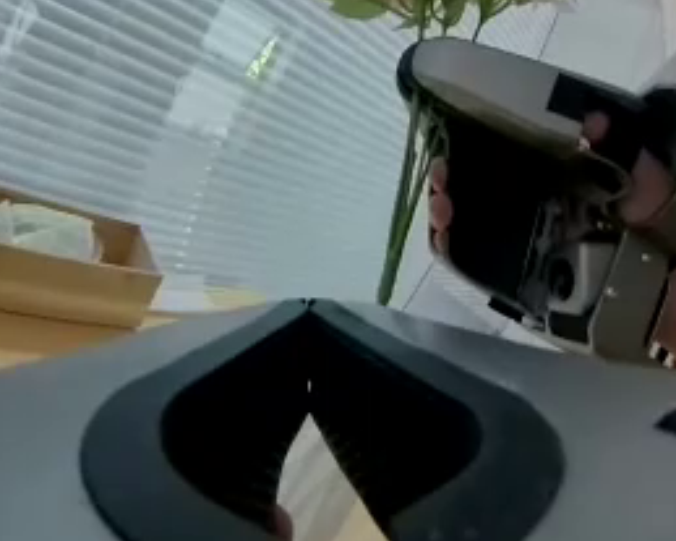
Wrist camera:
more distant: point [27, 296] or point [306, 30]: point [306, 30]
more distant: point [113, 333] or point [11, 244]: point [113, 333]
more distant: point [309, 14] or point [95, 9]: point [309, 14]
point [24, 61] camera distance: 31.3 cm
